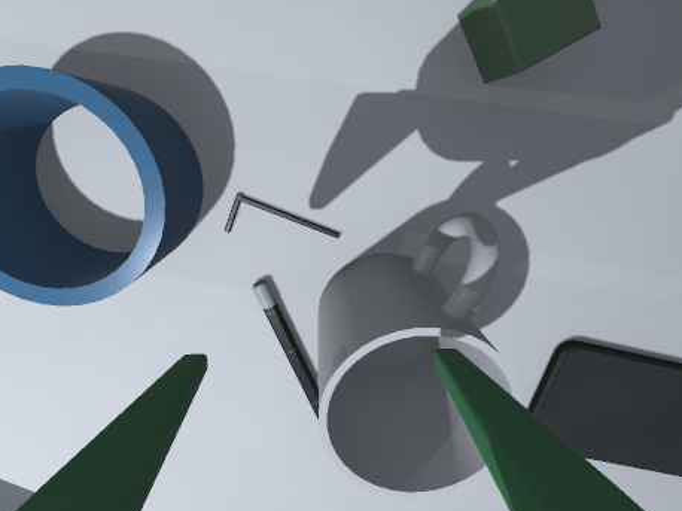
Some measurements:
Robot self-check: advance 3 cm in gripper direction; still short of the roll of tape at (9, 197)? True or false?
True
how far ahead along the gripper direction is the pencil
8.1 cm forward.
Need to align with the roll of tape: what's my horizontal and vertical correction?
Translate 14.2 cm to the left and 4.0 cm up.
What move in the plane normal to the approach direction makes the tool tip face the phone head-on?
Translate 18.0 cm to the right and 8.7 cm down.
